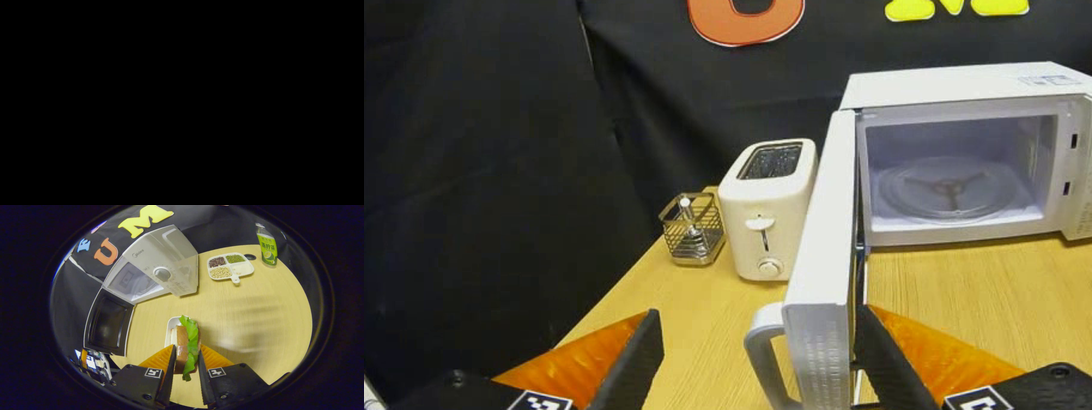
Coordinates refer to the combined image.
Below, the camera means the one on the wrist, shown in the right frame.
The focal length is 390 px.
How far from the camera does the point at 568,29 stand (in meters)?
0.704

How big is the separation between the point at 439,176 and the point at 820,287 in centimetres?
73.0

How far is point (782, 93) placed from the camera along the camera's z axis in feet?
2.489

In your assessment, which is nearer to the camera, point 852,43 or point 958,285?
point 958,285

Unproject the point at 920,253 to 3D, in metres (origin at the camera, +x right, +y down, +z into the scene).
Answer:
(0.260, 0.083, 0.476)

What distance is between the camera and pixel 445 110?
1.836ft

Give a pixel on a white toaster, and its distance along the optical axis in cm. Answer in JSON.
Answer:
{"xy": [765, 207], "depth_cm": 44.4}

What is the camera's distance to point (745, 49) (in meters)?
0.728

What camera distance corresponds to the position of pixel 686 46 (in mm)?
744

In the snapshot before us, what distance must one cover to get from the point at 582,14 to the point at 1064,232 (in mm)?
1044

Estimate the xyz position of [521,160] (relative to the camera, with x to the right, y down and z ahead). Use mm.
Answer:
(-427, -89, 702)

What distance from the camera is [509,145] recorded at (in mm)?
676

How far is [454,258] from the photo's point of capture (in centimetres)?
61.7

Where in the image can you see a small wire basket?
[690, 228]

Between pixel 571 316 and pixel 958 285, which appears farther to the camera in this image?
pixel 571 316

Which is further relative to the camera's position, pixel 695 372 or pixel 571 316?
pixel 571 316

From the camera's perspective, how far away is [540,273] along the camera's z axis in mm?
772

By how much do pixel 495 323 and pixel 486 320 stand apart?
0.081 feet

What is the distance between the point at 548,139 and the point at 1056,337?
0.915 m
